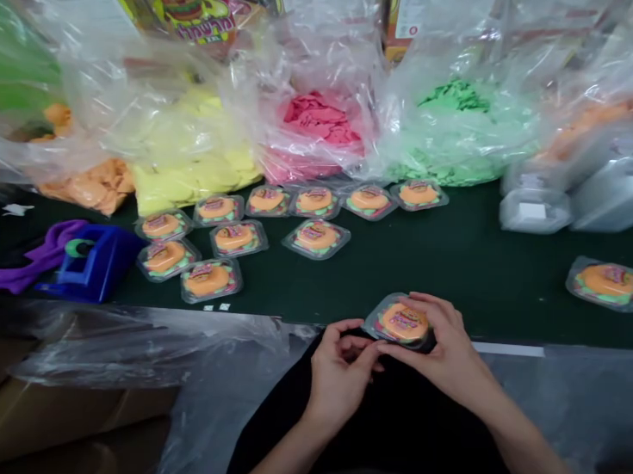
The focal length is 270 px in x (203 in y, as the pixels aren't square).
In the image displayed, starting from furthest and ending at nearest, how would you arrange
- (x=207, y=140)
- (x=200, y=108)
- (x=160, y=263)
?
1. (x=200, y=108)
2. (x=207, y=140)
3. (x=160, y=263)

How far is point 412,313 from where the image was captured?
0.312 meters

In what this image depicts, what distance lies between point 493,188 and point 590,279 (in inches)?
10.49

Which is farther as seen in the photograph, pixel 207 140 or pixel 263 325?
pixel 263 325

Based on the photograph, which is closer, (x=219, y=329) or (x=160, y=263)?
(x=160, y=263)

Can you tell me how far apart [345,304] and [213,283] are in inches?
7.66

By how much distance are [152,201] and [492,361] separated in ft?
3.959

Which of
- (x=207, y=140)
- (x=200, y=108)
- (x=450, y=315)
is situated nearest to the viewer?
(x=450, y=315)

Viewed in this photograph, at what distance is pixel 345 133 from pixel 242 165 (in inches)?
8.37

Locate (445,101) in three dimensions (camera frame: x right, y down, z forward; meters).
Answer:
(0.265, -0.360, 0.565)

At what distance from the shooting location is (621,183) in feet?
1.081

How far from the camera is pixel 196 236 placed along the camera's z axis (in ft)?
1.600

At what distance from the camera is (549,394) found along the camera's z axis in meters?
0.781

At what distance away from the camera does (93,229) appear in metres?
0.458

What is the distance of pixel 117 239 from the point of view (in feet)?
1.475

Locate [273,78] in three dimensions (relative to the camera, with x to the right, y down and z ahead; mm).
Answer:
(-70, -364, 522)

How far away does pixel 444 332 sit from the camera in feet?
0.880

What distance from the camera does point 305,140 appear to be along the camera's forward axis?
0.439 meters

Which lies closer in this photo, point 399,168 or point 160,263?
point 160,263

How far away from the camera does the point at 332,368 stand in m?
0.279

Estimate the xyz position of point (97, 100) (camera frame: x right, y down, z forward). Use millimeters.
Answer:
(-313, -259, 450)

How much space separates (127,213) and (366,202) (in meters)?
0.474

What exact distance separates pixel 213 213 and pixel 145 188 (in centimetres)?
14.8
